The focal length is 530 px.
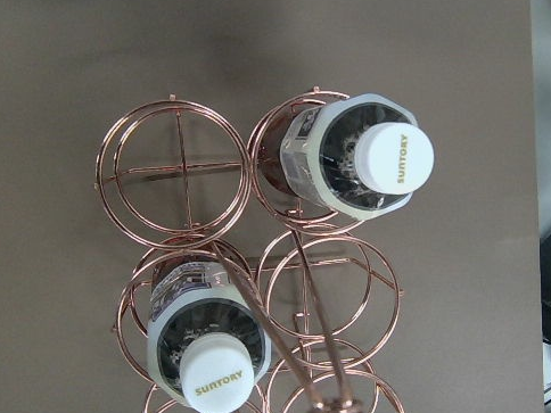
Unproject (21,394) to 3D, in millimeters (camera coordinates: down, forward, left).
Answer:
(153, 441, 207)

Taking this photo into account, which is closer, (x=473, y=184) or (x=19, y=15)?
(x=19, y=15)

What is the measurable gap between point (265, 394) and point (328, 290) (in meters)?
0.103

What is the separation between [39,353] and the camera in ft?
1.434

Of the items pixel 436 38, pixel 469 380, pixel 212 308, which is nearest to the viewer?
pixel 212 308

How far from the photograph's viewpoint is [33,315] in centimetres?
43.2

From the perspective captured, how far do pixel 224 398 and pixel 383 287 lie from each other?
24.4 cm

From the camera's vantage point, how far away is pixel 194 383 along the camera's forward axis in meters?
0.239

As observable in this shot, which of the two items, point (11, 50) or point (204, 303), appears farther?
point (11, 50)

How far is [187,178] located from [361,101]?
0.202 metres

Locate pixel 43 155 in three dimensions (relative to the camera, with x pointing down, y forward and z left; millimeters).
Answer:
(-39, 414, 176)

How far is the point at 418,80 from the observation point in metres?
0.428

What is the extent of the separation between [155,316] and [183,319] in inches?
1.31

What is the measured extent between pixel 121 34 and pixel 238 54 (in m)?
0.088

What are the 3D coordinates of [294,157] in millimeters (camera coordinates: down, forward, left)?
(-27, 292, -10)

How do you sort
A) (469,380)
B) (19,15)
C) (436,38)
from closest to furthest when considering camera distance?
(19,15), (436,38), (469,380)

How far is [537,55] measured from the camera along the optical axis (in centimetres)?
52.7

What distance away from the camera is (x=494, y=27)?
426mm

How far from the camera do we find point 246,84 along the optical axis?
41.8cm

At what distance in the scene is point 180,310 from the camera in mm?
280

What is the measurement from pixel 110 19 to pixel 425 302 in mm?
342

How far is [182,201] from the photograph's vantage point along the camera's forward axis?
42.8 cm

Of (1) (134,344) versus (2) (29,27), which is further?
(1) (134,344)
